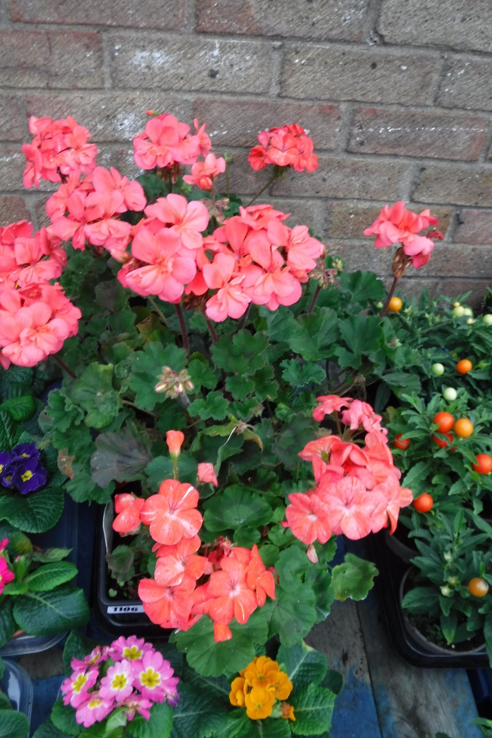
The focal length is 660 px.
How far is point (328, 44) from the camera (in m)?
0.767
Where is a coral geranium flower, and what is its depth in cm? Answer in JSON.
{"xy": [231, 593], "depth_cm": 52.2}
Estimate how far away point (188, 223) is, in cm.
53.5
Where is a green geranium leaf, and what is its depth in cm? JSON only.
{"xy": [222, 651], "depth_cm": 58.4}
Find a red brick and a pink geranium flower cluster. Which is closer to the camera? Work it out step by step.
Red brick: at (108, 110), depth ~ 79.1 cm
Pink geranium flower cluster: at (188, 565), depth ~ 51.5 cm
Comparison: 51.5 < 79.1
Closer: pink geranium flower cluster
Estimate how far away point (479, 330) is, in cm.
87.8
